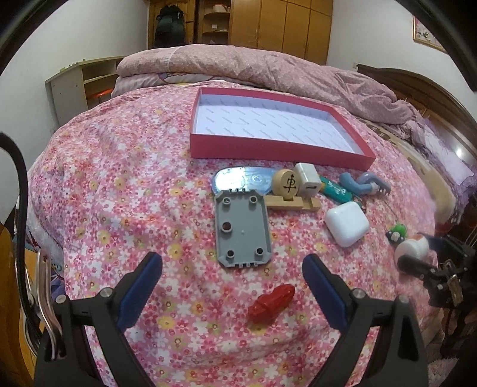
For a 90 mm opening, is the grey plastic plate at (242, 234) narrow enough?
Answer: yes
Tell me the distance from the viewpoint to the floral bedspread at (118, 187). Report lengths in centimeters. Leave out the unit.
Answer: 15.9
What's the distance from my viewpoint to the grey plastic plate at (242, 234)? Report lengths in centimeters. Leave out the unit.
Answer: 14.9
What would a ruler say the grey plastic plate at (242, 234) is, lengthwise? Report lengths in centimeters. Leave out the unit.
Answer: 6.6
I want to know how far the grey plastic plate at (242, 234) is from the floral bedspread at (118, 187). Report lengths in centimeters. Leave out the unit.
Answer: 13.0
